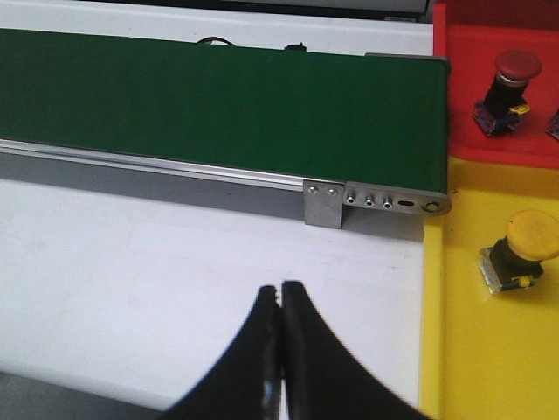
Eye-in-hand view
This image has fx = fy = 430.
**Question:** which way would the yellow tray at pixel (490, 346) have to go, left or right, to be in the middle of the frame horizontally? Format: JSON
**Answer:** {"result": "left"}

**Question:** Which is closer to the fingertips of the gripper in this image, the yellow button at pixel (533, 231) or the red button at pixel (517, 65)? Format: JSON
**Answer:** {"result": "yellow button"}

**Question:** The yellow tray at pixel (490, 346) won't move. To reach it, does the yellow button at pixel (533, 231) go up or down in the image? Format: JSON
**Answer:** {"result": "down"}

